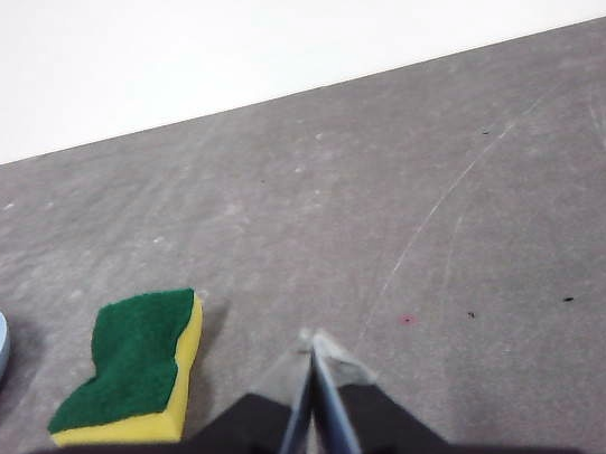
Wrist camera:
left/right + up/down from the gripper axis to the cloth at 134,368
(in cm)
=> left: 9.9 cm and down: 9.2 cm
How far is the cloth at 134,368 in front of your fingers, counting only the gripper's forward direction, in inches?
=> roughly 4.9 in
